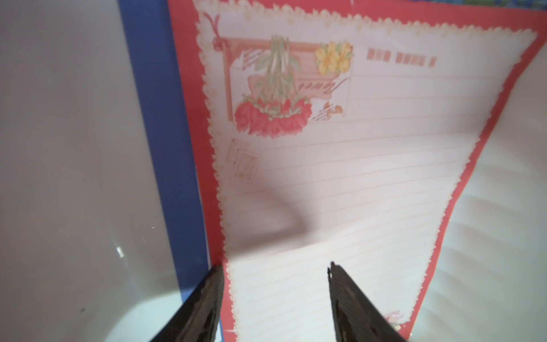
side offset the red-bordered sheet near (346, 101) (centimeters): right by 3.1
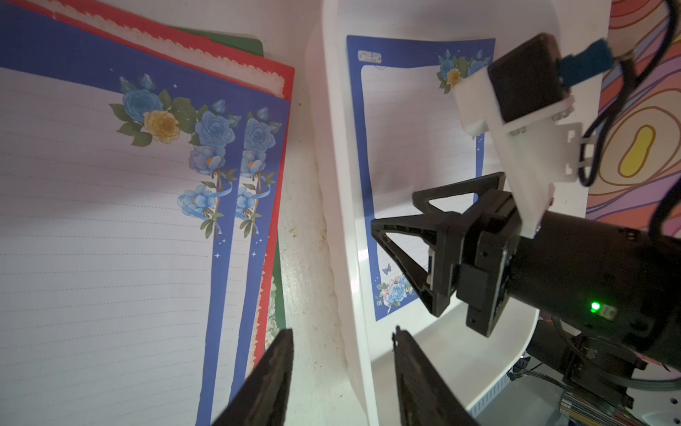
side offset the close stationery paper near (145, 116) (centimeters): left by 11.4
